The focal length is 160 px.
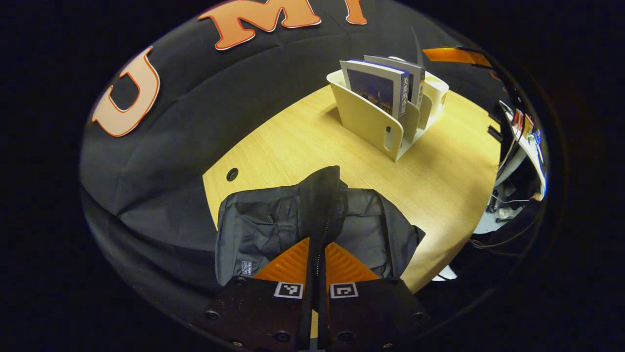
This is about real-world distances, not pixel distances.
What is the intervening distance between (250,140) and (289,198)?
0.360 meters

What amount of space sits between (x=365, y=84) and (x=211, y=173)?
24.31 inches

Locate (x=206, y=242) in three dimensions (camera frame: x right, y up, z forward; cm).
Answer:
(-48.2, -32.8, 54.4)

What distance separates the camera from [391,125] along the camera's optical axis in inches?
10.26

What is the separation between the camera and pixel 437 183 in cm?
28.6

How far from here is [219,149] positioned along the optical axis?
526 mm

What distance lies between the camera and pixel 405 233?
23.7 cm

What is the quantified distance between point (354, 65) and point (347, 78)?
57 millimetres

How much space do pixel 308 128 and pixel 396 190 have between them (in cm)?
34.8

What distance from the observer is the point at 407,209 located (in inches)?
11.30

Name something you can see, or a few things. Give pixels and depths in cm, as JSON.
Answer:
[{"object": "wooden table", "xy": [439, 181], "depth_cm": 28.6}, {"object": "cream bookshelf", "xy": [371, 122], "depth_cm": 31.7}, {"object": "small white label", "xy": [246, 267], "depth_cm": 26.2}, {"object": "schoolbag", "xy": [273, 230], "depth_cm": 30.5}]

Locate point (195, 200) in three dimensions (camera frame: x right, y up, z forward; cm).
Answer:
(-53.4, -11.2, 56.9)

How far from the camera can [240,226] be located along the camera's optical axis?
0.314 m

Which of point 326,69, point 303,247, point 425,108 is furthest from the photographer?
point 326,69

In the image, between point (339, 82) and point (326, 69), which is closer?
point (339, 82)

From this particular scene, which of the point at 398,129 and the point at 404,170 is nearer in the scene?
the point at 398,129

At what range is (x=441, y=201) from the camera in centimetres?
26.5

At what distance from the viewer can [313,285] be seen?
2.89 inches
